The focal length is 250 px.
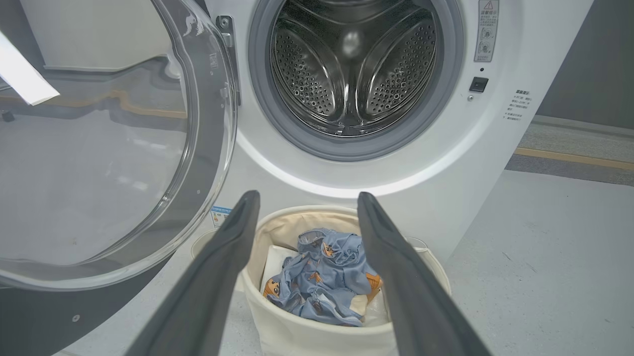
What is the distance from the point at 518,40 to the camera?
32.2cm

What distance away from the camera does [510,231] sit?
0.808m

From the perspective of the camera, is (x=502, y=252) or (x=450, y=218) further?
(x=502, y=252)

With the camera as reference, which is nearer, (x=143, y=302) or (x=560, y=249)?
(x=143, y=302)

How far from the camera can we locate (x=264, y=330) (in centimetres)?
39.5

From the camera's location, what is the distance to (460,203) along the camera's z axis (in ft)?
1.605

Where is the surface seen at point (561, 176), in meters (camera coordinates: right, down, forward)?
(1.147, -0.006, 1.102)

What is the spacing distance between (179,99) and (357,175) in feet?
1.132

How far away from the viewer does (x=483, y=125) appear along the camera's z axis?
399 millimetres

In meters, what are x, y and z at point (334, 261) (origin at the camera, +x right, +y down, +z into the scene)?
(0.029, 0.143, 0.424)

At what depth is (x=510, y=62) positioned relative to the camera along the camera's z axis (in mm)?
342

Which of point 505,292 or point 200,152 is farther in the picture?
point 505,292

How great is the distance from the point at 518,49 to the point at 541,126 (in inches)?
51.65

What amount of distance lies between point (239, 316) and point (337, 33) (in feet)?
2.443

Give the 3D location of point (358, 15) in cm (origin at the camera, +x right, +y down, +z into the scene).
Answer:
(10.8, -42.5, 62.4)

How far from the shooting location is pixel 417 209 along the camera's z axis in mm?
514

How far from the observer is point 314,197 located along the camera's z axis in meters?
0.537

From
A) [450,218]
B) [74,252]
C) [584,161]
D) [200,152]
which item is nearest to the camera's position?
[74,252]

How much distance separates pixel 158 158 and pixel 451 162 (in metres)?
0.466

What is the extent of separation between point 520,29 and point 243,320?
0.702 m

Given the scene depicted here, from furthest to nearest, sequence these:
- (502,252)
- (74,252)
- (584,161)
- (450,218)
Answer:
(584,161) > (502,252) > (450,218) > (74,252)

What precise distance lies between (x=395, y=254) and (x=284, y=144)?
44.2cm

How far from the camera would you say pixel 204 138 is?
34.3 cm
